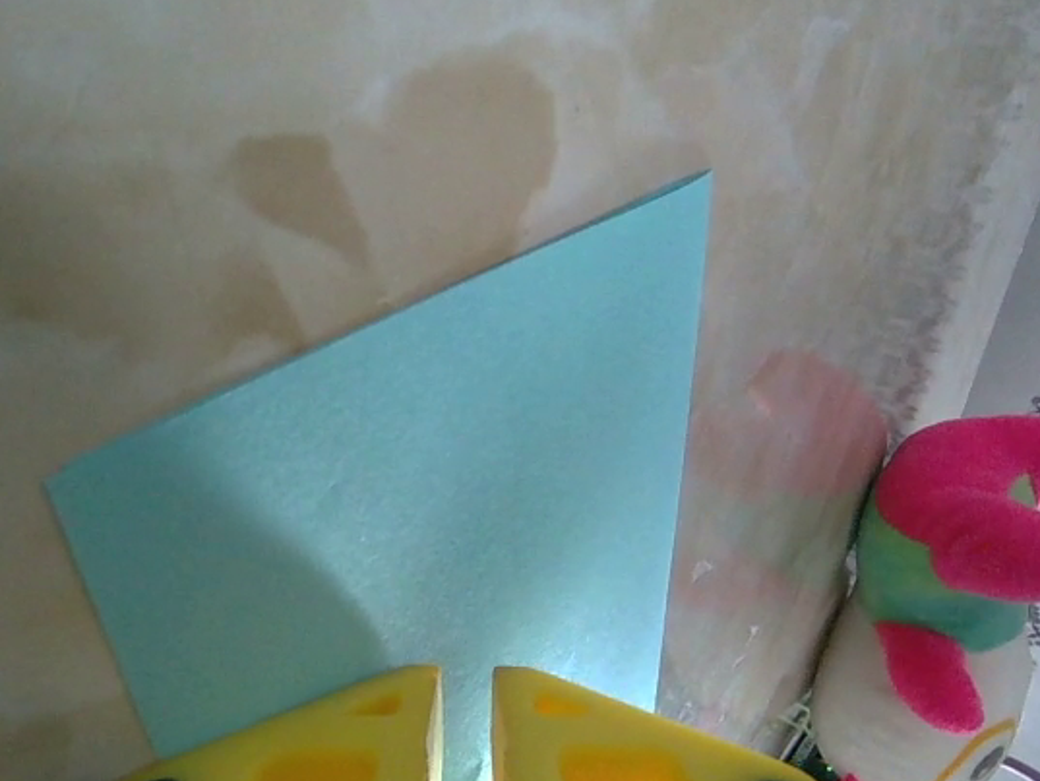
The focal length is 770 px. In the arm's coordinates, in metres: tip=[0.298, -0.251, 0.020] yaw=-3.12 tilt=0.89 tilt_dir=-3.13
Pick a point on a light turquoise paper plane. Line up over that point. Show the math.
Light turquoise paper plane: pixel (444, 487)
Going straight down, the gripper lands at: (426, 678)
Gap right in the picture ≈ 0.004 m
Gap up in the picture ≈ 0.028 m
Picture right, in the arm's axes = (cos(yaw), sin(yaw)) = (cos(-3.12), sin(-3.12)) = (-1.000, -0.022)
Picture up, in the arm's axes = (-sin(yaw), cos(yaw)) = (0.022, -1.000)
Move = gap right × picture right + gap up × picture up = 0.004 × (-1.000, -0.022) + 0.028 × (0.022, -1.000) = (-0.003, -0.028) m
Goal = tip + move = (0.298, -0.251) + (-0.003, -0.028) = (0.295, -0.279) m
Distance to move = √((-0.003)² + (-0.028)²) = 0.028 m
Lined up already (within 0.02 m)? 0.028 ≥ 0.02, so no
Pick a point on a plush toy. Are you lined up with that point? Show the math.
Plush toy: pixel (957, 543)
Going straight down, the gripper lands at: (426, 678)
Gap right in the picture ≈ 0.241 m
Gap up in the picture ≈ -0.089 m, ignoring height (the point only appears above the landing spot because of the viewpoint)
Picture right, in the arm's axes = (cos(yaw), sin(yaw)) = (cos(-3.12), sin(-3.12)) = (-1.000, -0.022)
Picture up, in the arm's axes = (-sin(yaw), cos(yaw)) = (0.022, -1.000)
Move = gap right × picture right + gap up × picture up = 0.241 × (-1.000, -0.022) + (-0.089) × (0.022, -1.000) = (-0.243, 0.084) m
Goal = tip + move = (0.298, -0.251) + (-0.243, 0.084) = (0.055, -0.167) m
Distance to move = √((-0.243)² + 0.084²) = 0.257 m
Lined up (within 0.02 m)? 0.257 ≥ 0.02, so no
